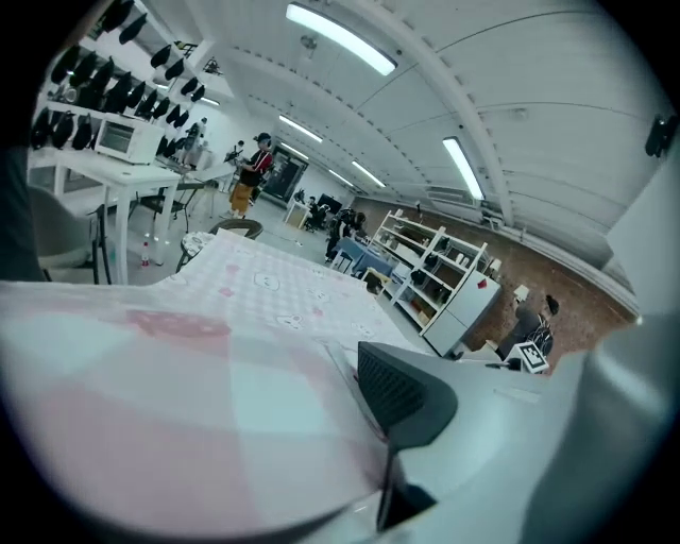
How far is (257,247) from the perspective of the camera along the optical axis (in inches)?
20.88

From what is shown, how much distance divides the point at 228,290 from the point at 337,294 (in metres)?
0.358

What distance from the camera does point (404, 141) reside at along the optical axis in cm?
239.6

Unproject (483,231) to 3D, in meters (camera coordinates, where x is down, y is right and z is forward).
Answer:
(-0.760, 2.975, 2.677)

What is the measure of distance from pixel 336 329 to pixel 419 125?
9.615ft

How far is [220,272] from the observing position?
1.081 feet

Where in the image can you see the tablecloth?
(192, 394)

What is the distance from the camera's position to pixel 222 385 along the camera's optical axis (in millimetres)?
150

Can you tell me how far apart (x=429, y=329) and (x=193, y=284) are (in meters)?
3.091

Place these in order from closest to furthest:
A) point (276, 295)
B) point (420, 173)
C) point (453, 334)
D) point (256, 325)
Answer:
point (256, 325)
point (276, 295)
point (453, 334)
point (420, 173)

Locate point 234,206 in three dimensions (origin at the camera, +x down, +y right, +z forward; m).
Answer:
(-1.101, -1.957, 2.489)

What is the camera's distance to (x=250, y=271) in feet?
1.335

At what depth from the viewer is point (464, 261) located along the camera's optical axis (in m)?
2.443

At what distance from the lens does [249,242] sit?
519mm

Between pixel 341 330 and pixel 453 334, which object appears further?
pixel 453 334

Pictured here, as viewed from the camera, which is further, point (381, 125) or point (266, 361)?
point (381, 125)

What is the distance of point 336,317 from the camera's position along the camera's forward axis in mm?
449

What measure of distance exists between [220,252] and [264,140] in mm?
2648
